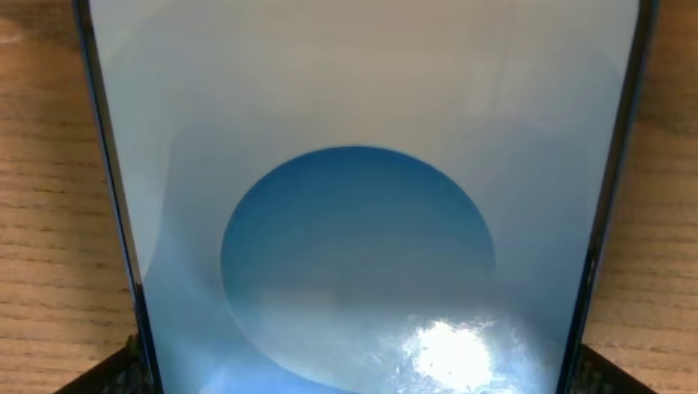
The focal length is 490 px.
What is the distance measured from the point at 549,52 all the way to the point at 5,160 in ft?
0.277

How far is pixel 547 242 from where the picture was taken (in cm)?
7.3

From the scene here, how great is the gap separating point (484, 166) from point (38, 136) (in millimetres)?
69

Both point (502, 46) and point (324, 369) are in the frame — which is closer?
point (502, 46)

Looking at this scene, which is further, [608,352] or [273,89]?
[608,352]

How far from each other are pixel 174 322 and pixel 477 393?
5.3 cm

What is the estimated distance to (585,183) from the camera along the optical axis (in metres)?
0.069

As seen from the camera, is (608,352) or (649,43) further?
(608,352)

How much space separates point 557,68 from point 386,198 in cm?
2.9

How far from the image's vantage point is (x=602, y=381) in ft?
0.266

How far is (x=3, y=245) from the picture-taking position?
8.6 centimetres

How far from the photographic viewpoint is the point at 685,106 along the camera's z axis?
0.243 ft

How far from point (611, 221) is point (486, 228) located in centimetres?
2.6

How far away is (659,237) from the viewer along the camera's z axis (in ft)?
0.271

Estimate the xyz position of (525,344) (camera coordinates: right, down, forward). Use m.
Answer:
(0.029, 0.025, 0.080)

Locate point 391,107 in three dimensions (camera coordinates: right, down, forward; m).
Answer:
(0.006, -0.012, 0.066)

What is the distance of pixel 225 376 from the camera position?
0.086 metres

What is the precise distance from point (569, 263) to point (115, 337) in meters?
0.082

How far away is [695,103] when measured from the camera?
7.4 centimetres

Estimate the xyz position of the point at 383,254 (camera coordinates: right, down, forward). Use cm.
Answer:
(0.5, 0.9, 7.5)

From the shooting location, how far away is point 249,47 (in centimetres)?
6.3
